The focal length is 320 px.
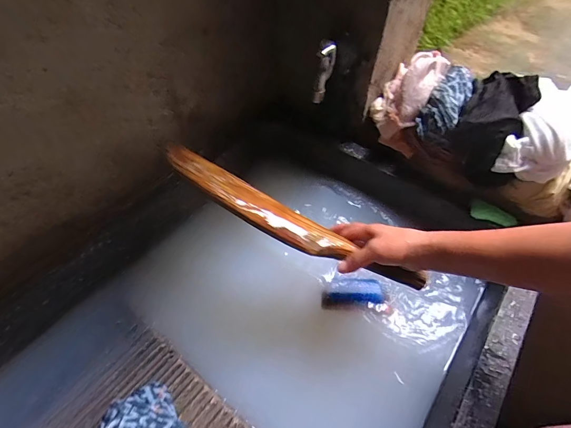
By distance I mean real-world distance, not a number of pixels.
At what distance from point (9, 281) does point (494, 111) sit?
2.387ft

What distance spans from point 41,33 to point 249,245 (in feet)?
1.23

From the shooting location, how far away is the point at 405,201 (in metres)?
0.62

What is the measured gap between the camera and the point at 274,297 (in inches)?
20.99

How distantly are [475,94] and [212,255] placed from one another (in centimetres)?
51.8

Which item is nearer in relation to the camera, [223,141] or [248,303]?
[248,303]

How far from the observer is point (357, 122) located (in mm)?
638

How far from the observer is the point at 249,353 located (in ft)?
1.61

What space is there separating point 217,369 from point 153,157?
1.135 ft

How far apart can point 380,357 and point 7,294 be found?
53.1 centimetres

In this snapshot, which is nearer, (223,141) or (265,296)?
(265,296)

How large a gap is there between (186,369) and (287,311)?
0.17 meters

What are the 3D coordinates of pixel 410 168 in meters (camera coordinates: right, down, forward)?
(0.231, -0.083, 0.600)

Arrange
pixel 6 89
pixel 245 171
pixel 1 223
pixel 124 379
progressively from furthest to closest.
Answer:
1. pixel 245 171
2. pixel 124 379
3. pixel 1 223
4. pixel 6 89

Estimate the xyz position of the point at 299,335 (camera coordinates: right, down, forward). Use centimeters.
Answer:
(2.3, 19.2, 51.3)

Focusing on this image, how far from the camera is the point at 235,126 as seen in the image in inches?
25.39

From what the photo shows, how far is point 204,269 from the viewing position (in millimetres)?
534

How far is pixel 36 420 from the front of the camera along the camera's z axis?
1.416ft

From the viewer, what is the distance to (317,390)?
1.545 ft

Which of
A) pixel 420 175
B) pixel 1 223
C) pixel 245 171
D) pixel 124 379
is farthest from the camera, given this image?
pixel 245 171

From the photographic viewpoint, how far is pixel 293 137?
69.1 centimetres

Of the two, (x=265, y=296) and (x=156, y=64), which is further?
(x=265, y=296)

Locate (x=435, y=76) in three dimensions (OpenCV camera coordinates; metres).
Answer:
(0.263, -0.242, 0.571)
